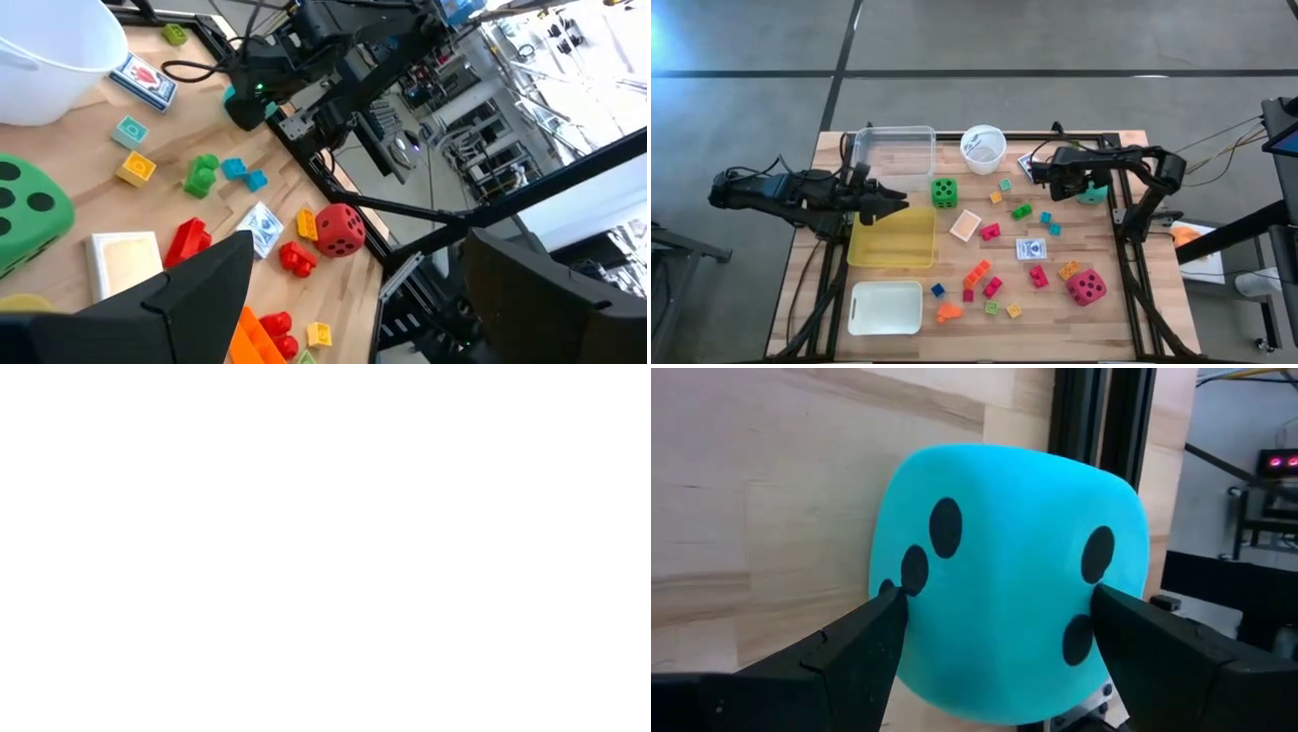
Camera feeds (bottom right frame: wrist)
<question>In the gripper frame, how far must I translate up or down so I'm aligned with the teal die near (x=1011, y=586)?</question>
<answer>That's 1.7 centimeters up, gripper frame.</answer>
